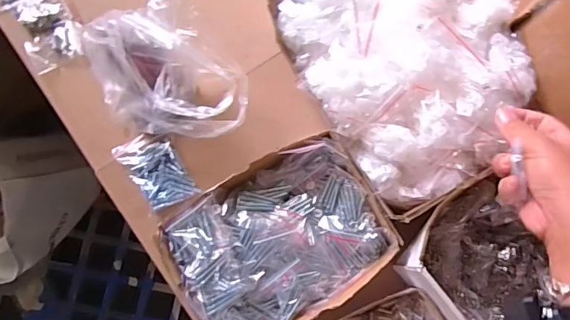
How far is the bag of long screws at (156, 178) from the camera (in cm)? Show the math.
Edges: (135, 138), (177, 205)
Actual span: about 9.4 cm
Span in the image = sqrt((177 - 135)^2 + (205 - 138)^2) = 79 px
Focal length: about 450 px
Depth = focal length * actual span / span in the image = 450 * 9.4 / 79 = 53.5 cm
